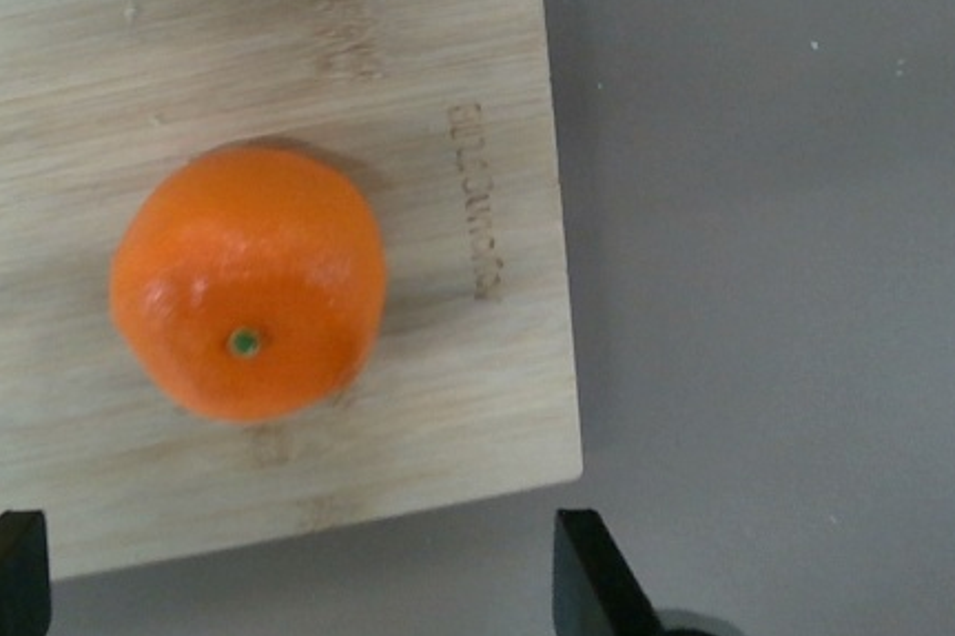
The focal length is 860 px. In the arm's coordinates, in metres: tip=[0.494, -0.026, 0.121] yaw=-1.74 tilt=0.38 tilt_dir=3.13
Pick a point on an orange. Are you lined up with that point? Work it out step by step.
Orange: at (249, 262)
Spot straight below the gripper: (300, 348)
Offset right in the picture ≈ -0.011 m
Offset up in the picture ≈ 0.024 m
Picture right, in the arm's axes = (cos(yaw), sin(yaw)) = (cos(-1.74), sin(-1.74)) = (-0.168, -0.986)
Picture up, in the arm's axes = (-sin(yaw), cos(yaw)) = (0.986, -0.168)
Move = offset right × picture right + offset up × picture up = -0.011 × (-0.168, -0.986) + 0.024 × (0.986, -0.168) = (0.026, 0.007) m
Goal = tip + move = (0.494, -0.026) + (0.026, 0.007) = (0.520, -0.019) m
Distance to move = √(0.026² + 0.007²) = 0.027 m
Lined up (within 0.02 m)? 0.027 ≥ 0.02, so no
